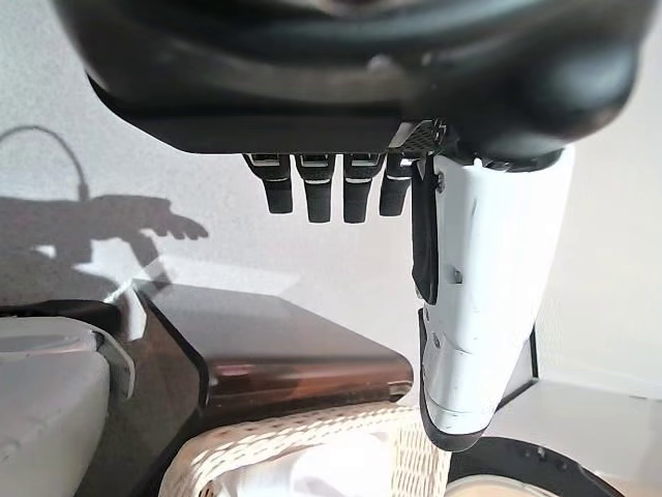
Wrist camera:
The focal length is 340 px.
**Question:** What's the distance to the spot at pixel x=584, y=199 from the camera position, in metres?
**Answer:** around 1.340m

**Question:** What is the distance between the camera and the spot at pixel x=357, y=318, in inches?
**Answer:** around 34.0in

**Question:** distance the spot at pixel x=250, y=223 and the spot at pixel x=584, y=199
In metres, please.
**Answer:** around 1.341m

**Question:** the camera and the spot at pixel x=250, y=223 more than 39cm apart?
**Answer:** yes

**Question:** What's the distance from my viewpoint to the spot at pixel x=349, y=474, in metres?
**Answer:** around 0.272m

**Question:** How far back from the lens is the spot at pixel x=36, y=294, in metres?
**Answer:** around 0.456m

